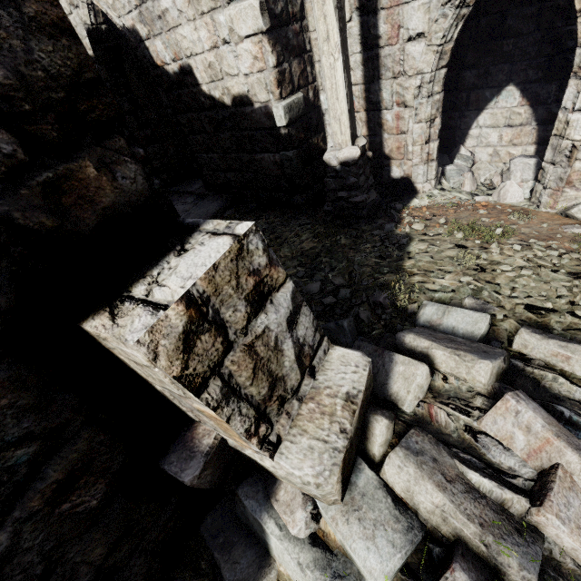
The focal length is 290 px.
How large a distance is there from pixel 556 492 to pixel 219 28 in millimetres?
6306

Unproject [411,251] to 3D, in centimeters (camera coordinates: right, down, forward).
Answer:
(162, -53, 389)

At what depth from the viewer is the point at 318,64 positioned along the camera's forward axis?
5.02 metres

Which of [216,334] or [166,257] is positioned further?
[166,257]

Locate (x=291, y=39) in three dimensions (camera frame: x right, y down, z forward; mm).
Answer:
(21, -3915, 4531)

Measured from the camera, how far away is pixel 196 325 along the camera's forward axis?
3.96 feet

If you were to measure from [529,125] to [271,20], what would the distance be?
596 cm

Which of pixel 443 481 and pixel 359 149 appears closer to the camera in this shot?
pixel 443 481

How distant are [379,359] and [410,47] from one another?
178 inches

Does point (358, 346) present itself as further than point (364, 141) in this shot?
No

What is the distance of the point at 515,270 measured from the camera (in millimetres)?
3135

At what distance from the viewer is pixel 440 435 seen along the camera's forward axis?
1890mm

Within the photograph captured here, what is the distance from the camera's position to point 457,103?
270 inches

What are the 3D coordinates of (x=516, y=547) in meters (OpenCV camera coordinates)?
(1.05, 1.20, 1.35)

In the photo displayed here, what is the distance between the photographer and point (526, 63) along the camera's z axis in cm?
579

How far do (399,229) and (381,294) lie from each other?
5.63 feet

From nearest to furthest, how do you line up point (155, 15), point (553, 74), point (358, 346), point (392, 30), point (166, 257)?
point (166, 257)
point (358, 346)
point (392, 30)
point (155, 15)
point (553, 74)

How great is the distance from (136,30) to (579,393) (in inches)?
320

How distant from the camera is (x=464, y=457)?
1.71m

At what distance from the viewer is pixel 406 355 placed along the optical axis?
2.50 metres

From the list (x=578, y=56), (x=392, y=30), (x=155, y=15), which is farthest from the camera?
(x=155, y=15)

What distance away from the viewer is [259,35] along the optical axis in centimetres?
416

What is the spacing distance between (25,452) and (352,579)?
5.48 feet
